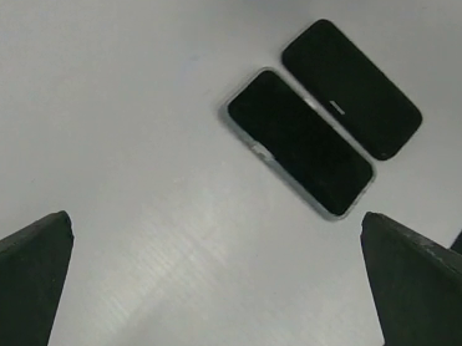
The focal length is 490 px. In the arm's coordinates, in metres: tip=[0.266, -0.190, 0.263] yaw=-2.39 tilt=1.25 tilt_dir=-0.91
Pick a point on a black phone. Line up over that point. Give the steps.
Black phone: pixel (338, 74)
Where the gripper would land: (128, 298)
Gap right in the picture ≈ 0.191 m
Gap up in the picture ≈ 0.220 m
Picture right, in the arm's axes = (cos(yaw), sin(yaw)) = (cos(-2.39), sin(-2.39)) = (-0.731, -0.683)
Picture up, in the arm's axes = (-sin(yaw), cos(yaw)) = (0.683, -0.731)
Move = gap right · picture right + gap up · picture up = 0.191 · (-0.731, -0.683) + 0.220 · (0.683, -0.731) = (0.011, -0.291) m
Target = tip + move = (0.266, -0.190) + (0.011, -0.291) = (0.277, -0.481) m
Distance to move = √(0.011² + (-0.291)²) = 0.291 m
Lined up before moving (within 0.02 m)? 0.291 ≥ 0.02, so no
